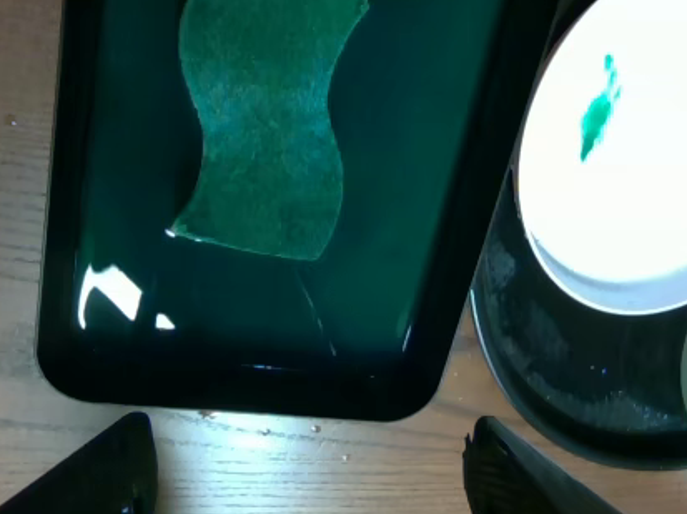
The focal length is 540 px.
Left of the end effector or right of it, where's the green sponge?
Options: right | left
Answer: left
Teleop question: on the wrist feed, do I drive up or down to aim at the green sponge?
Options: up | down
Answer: up
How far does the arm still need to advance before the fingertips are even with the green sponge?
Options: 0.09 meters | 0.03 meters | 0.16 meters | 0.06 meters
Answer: 0.16 meters
